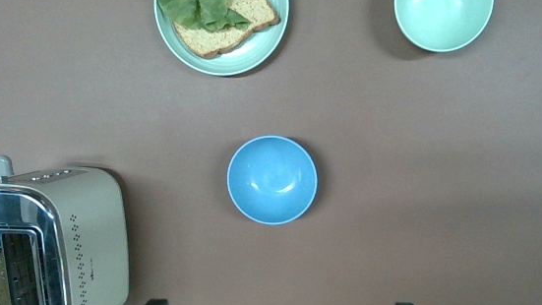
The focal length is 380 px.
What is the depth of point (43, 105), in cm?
60.7
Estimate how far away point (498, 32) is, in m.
0.570
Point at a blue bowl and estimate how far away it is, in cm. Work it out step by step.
Location: (271, 177)
Opposite edges: (227, 180), (317, 180)
Size in the image = 317 - 227 = 90 px
True size ≈ 13.8 cm
Depth = focal length × true size / size in the image = 380 × 13.8 / 90 = 58.3 cm
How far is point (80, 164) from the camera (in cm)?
62.2
